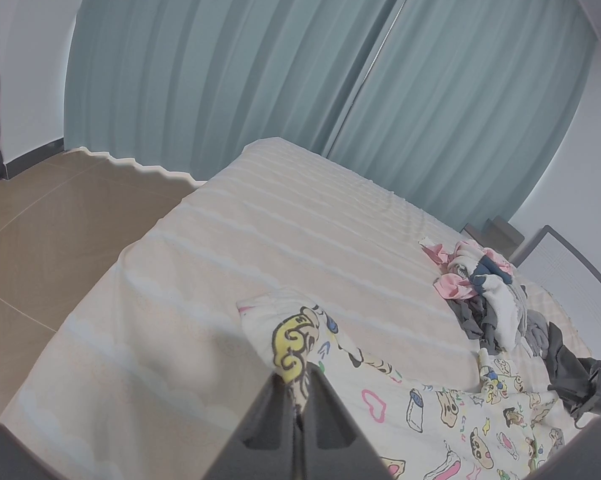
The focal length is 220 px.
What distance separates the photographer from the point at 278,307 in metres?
0.092

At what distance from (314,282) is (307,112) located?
1.015 metres

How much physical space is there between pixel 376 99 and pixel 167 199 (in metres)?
1.175

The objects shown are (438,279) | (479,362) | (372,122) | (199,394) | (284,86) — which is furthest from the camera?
(372,122)

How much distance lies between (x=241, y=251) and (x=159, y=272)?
0.105 meters

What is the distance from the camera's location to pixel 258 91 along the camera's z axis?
37.55 inches

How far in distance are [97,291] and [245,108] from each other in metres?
1.106

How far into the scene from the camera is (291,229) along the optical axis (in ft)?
1.230

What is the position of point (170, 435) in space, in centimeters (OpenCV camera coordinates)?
(-8.5, 12.7, 9.7)

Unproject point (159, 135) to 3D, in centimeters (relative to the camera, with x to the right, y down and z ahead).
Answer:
(-78.6, -59.8, 103.1)

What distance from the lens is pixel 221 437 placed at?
0.362 ft

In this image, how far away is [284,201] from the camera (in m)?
0.451

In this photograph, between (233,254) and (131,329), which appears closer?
(131,329)

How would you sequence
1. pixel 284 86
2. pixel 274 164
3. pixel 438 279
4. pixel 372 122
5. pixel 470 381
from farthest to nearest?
pixel 372 122 > pixel 284 86 > pixel 274 164 > pixel 438 279 > pixel 470 381

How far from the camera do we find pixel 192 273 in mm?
217

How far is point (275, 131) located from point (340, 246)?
3.000 feet

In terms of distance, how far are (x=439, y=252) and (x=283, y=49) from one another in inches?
42.72

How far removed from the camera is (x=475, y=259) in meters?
0.475

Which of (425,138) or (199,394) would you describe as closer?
(199,394)

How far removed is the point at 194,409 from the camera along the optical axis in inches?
4.67

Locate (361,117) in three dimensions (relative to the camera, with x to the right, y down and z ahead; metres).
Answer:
(0.316, -0.636, 1.028)

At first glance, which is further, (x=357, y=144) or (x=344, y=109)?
(x=357, y=144)

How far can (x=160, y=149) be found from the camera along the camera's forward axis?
1081mm
